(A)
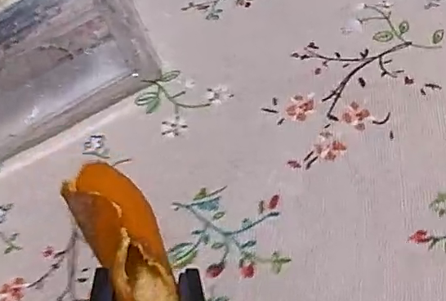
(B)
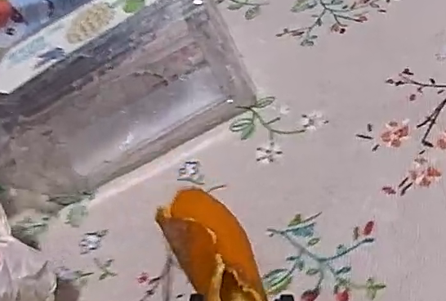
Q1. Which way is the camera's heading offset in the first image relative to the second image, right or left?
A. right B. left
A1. A

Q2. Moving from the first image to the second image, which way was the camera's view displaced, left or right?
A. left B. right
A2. A

